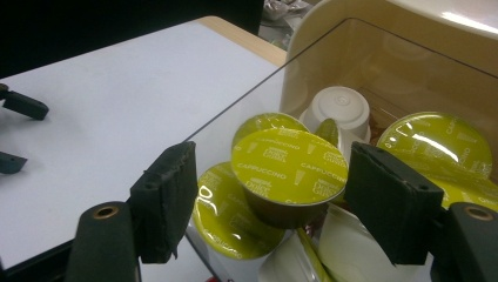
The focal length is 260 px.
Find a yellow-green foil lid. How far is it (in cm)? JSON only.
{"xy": [289, 166], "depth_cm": 11.4}
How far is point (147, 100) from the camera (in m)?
0.367
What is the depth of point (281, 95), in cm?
17.6
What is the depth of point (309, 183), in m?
0.103
